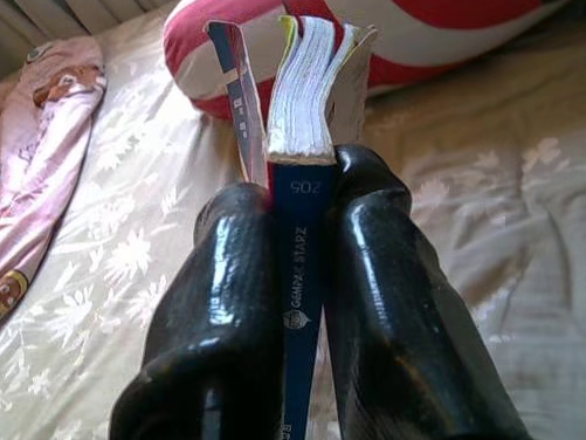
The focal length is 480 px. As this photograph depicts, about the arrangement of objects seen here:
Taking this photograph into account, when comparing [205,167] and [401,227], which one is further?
[205,167]

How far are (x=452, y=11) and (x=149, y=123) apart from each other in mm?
593

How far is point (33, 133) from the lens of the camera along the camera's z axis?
1.007m

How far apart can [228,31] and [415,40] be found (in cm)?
45.9

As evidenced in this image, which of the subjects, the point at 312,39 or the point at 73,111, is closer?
the point at 312,39

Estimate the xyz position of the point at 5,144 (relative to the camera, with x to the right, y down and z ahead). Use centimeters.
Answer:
(-62.5, -16.4, 100.4)

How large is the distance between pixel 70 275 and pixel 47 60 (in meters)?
0.747

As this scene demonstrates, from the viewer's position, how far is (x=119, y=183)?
80.0 centimetres

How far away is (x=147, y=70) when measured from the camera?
41.79 inches

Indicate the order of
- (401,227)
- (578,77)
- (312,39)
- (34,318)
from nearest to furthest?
1. (401,227)
2. (312,39)
3. (578,77)
4. (34,318)

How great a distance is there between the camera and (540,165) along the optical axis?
47.8 centimetres

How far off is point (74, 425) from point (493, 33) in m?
0.645

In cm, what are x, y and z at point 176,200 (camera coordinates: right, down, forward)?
(-17.7, -2.9, 69.9)

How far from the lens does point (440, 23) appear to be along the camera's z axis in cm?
52.6

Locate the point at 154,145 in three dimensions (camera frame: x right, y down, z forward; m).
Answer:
(-0.248, -0.132, 0.834)

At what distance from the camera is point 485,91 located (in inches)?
22.25

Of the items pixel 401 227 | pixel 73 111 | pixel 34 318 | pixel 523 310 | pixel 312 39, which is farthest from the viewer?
pixel 73 111

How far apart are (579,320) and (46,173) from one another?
2.750ft

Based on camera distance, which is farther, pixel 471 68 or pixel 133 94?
pixel 133 94

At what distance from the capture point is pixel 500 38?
1.813 ft

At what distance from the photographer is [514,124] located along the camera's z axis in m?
0.523

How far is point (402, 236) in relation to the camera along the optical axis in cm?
6.8
